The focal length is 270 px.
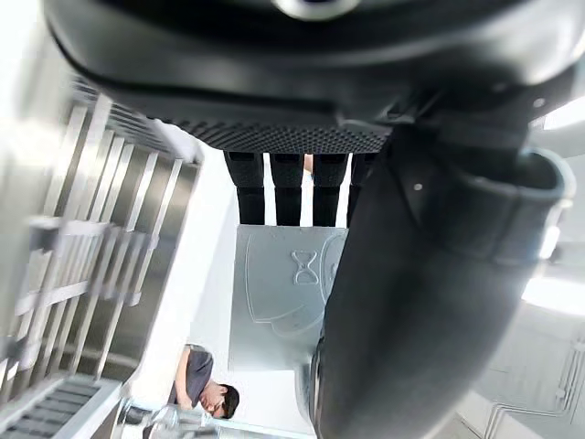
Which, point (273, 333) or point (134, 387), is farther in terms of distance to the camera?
point (134, 387)

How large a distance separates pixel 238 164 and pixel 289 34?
0.09 metres

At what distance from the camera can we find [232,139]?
84mm

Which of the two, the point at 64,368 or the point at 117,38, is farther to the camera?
the point at 64,368

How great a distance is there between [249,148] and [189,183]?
432 mm

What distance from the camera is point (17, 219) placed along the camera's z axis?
13.3cm

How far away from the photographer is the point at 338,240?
120 mm

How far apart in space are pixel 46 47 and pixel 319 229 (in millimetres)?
145

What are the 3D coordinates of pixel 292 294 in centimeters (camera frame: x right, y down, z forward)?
(-0.6, 2.7, 11.7)

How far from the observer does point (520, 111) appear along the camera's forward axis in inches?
1.76

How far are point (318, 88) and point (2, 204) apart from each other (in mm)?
158

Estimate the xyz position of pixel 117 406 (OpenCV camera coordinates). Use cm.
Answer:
(-30.2, 27.9, 43.6)

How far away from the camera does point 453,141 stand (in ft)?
0.14

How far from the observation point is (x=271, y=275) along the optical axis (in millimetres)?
118

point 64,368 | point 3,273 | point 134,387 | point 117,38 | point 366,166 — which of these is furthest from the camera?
point 134,387

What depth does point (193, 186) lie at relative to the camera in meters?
0.48

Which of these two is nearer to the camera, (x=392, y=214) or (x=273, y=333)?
(x=392, y=214)

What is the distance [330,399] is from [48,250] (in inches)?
8.19

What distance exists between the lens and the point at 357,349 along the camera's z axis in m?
0.06

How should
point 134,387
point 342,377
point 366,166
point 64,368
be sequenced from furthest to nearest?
1. point 134,387
2. point 64,368
3. point 366,166
4. point 342,377

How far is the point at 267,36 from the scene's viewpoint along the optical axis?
0.04 m

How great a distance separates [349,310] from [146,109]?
0.06 m

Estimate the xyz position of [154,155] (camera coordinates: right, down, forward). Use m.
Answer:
(-0.214, -0.110, 0.386)
